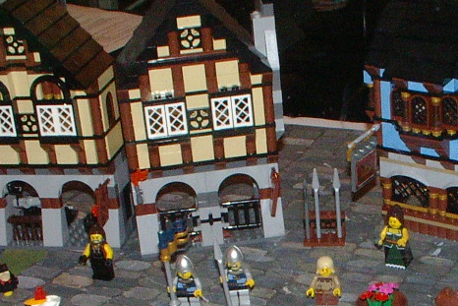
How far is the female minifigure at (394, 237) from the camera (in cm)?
83.1
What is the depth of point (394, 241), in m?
0.82
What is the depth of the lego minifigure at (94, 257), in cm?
81.9
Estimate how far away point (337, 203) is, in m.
0.85
